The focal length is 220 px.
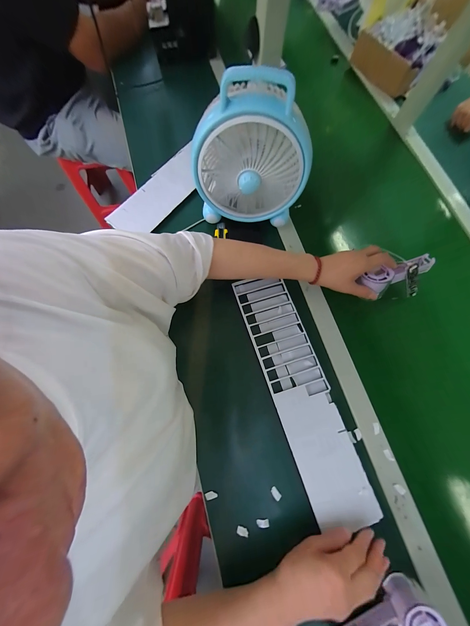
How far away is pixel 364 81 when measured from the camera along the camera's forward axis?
0.698m

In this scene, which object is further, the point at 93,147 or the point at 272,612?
the point at 93,147

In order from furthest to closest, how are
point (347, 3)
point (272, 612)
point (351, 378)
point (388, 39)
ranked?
point (347, 3)
point (388, 39)
point (351, 378)
point (272, 612)

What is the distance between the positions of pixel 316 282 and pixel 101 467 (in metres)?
0.400

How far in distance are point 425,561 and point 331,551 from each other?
0.606 ft

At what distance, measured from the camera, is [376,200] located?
33.49 inches

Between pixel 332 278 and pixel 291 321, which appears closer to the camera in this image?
pixel 332 278

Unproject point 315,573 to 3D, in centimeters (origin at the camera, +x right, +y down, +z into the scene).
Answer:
(10.8, 35.0, 29.1)

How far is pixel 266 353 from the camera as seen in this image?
16.84 inches

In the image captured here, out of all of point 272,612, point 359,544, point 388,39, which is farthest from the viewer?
point 388,39

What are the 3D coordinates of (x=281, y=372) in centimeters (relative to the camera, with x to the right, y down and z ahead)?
(8.9, 11.4, 41.9)

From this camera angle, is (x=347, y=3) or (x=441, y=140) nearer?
(x=441, y=140)

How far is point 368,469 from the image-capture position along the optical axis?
1.240ft

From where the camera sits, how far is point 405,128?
2.030ft

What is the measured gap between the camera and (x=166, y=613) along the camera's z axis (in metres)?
0.307

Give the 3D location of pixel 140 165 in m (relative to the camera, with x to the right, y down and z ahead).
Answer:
(-0.461, -0.717, 1.052)

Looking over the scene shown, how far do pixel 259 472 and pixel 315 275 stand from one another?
369 millimetres

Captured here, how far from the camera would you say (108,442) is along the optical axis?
0.218 metres

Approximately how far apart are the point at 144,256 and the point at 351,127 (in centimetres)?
97.3

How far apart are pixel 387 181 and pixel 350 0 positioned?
69.2 centimetres

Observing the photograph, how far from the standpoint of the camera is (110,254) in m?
0.262

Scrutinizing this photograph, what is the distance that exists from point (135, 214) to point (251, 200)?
279mm

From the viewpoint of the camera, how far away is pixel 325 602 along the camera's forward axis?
27.6 cm
